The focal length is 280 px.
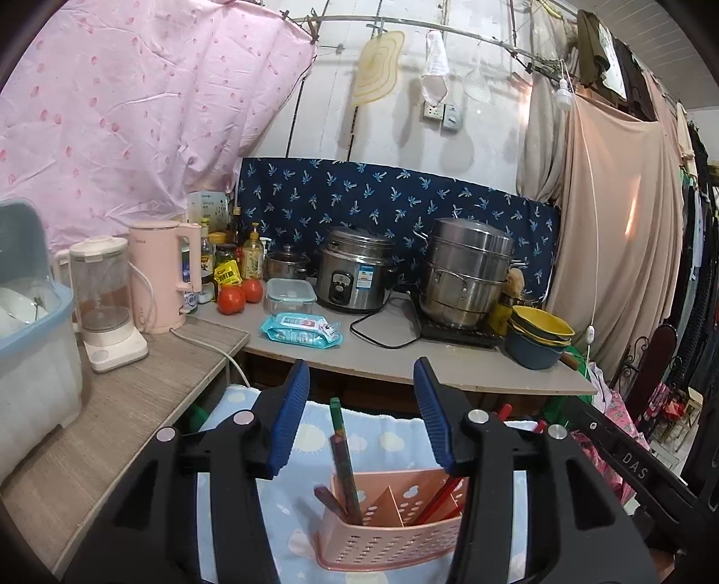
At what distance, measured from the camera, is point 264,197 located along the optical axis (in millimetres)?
1101

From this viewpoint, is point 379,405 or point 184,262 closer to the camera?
point 184,262

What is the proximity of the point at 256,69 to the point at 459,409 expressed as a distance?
119.3 cm

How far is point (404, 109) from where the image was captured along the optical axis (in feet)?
3.42

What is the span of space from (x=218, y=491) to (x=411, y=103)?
1361 mm

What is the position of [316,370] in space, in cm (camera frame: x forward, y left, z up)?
(66.6, 11.0, -19.8)

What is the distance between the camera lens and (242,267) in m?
0.95

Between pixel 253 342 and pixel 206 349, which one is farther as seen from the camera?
pixel 253 342

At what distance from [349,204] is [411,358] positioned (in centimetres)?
67.3

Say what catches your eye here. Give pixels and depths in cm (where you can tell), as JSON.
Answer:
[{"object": "blue dish bin", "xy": [32, 324]}, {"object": "pink kettle", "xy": [164, 276], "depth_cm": 48.8}, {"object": "blender", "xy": [105, 301]}, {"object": "steel steamer pot", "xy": [467, 269], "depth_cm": 75.5}, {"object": "light blue patterned towel", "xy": [395, 440], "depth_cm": 43.1}, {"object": "counter", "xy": [404, 355], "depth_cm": 70.2}]

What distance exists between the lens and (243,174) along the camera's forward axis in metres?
1.07

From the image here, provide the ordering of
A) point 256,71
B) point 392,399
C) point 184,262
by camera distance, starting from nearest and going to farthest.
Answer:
1. point 184,262
2. point 392,399
3. point 256,71

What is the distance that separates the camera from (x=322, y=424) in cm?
43.7

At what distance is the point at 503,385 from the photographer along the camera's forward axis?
2.020 ft

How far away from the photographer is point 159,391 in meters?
0.35

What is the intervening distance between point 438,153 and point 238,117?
85.3cm

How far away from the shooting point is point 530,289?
100.3 centimetres

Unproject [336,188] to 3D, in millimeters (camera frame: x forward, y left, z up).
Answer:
(1062, 96, 415)
